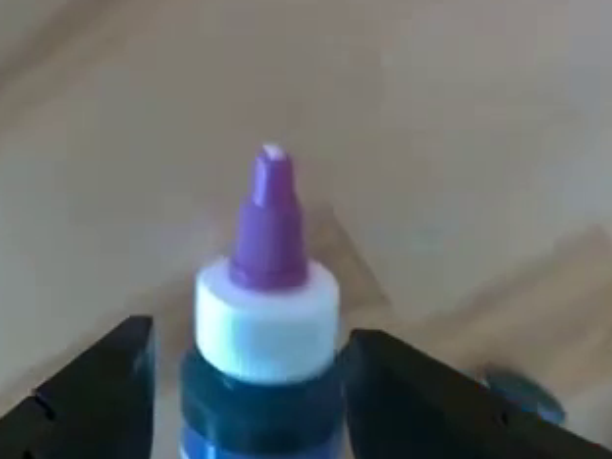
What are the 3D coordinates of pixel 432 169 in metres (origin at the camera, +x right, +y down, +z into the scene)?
(0.027, -0.013, 0.145)

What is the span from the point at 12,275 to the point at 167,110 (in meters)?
0.05

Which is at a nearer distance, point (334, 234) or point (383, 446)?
point (383, 446)

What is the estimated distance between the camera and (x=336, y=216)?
145 mm

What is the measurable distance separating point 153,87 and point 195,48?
0.037 ft

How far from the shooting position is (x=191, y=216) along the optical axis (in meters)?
0.14

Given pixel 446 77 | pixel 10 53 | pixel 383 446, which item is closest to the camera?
pixel 383 446

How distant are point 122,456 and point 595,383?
149mm

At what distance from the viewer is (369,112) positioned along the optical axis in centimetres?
13.7

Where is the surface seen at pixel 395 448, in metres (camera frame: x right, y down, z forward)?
(0.011, 0.029, 0.086)

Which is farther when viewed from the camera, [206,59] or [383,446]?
[206,59]

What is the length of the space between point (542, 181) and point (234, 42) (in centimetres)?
7.6

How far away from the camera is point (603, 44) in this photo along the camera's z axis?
0.14m

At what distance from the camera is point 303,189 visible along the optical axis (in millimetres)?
140

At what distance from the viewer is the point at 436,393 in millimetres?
81

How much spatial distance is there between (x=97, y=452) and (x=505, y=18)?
116 millimetres

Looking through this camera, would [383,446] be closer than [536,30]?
Yes

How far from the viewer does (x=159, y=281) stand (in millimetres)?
141

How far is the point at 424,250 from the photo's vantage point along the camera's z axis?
0.503 ft

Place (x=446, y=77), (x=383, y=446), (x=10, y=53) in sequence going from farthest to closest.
1. (x=446, y=77)
2. (x=10, y=53)
3. (x=383, y=446)

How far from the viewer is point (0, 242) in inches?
5.08

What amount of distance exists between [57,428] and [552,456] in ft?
0.17

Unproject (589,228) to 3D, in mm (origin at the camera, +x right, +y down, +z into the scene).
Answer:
(65, 0, 161)
